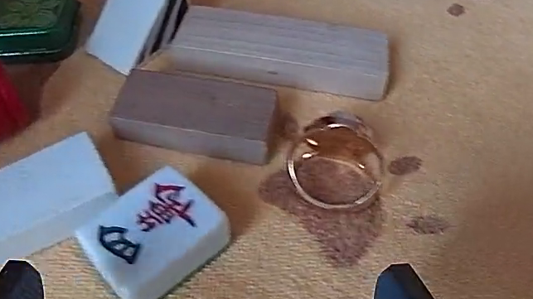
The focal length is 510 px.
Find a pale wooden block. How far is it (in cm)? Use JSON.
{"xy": [280, 54], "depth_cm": 20.3}
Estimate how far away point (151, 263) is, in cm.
14.0
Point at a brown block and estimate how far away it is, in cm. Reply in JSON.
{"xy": [195, 116], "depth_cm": 18.4}
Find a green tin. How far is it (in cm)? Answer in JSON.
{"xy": [16, 21], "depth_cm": 22.0}
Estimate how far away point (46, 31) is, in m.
0.216
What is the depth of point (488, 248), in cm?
15.6
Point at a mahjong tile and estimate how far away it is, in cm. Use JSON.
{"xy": [153, 236], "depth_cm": 14.6}
